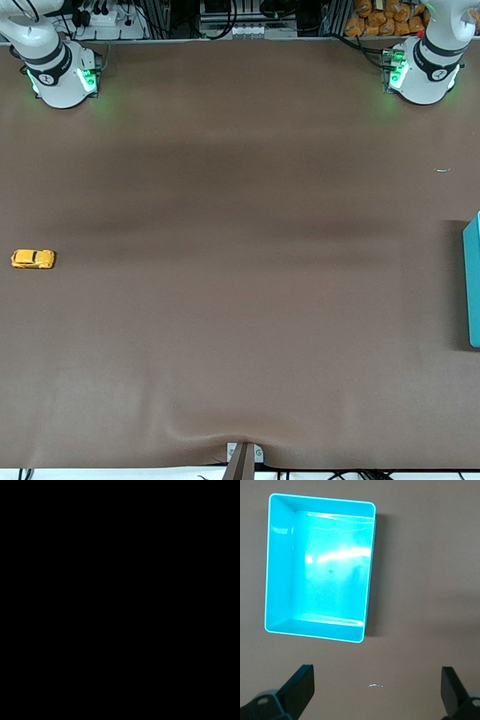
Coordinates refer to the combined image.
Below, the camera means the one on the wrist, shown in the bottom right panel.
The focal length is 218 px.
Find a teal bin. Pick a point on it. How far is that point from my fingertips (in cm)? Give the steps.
Where the fingertips would meet: at (378, 679), depth: about 16.4 cm
Teal bin: at (317, 572), depth: about 59.8 cm
Forward = object depth - fingertip depth = 59.8 - 16.4 = 43.4 cm
Right of the fingertips: about -19.5 cm
Down from the fingertips: about -13.0 cm
Total distance = sqrt(forward^2 + right^2 + down^2) = sqrt(43.4^2 + (-19.5)^2 + (-13.0)^2) = 49.3 cm
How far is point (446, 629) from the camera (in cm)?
60.5
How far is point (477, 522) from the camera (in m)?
0.567
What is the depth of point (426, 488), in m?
0.560
